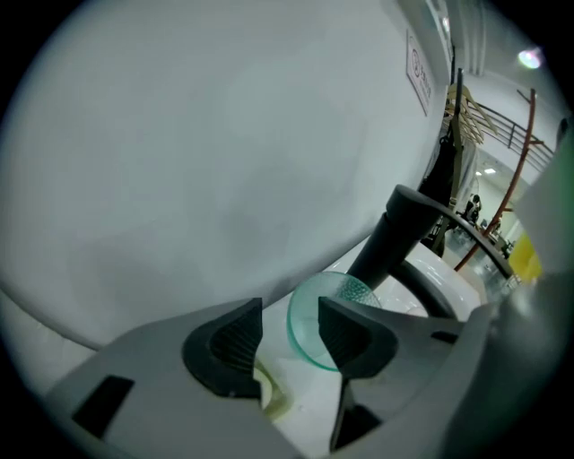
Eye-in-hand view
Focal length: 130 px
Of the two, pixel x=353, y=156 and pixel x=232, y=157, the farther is pixel x=353, y=156.
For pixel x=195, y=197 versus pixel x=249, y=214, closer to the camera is pixel x=195, y=197.
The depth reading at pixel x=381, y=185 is 9.6 inches.
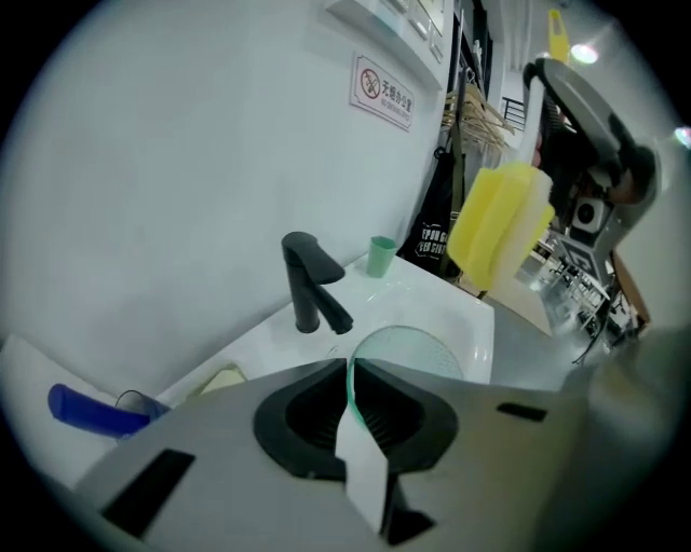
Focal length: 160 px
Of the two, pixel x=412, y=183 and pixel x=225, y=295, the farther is pixel x=412, y=183.
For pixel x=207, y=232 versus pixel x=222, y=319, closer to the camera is pixel x=207, y=232.
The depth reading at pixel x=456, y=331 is 12.9 inches.
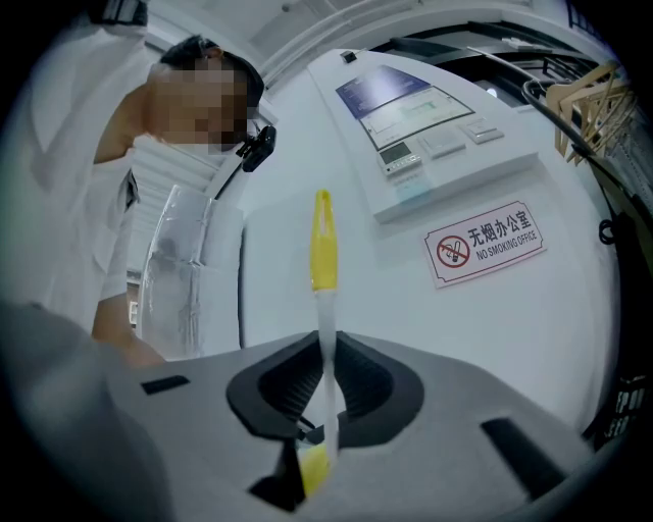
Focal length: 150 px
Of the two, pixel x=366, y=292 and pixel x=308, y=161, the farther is pixel x=308, y=161.
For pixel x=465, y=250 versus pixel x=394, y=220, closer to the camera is pixel x=465, y=250.
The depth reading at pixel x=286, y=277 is 19.2 inches.
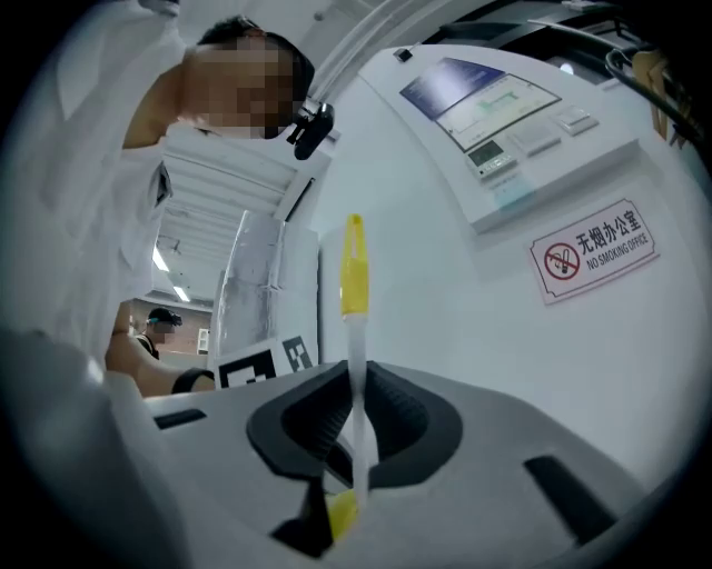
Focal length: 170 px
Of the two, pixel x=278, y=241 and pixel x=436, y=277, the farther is pixel x=278, y=241.
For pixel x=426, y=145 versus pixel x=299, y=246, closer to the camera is pixel x=426, y=145.
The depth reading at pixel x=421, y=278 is 15.3 inches.
